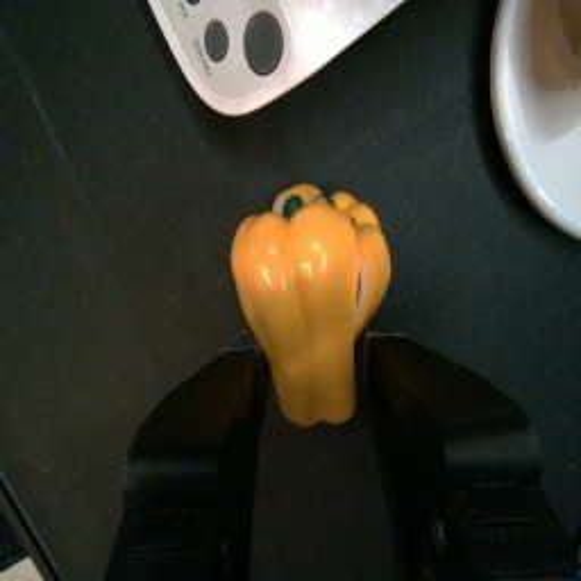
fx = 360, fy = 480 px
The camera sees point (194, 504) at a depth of 7.0 cm.
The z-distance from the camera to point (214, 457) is 7.0 cm.
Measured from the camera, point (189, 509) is 7.0 cm away.
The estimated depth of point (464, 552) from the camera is 6.4 cm.
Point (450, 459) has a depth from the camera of 7.0 cm.
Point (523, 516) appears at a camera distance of 6.7 cm.
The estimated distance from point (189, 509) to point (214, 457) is 0.9 cm.
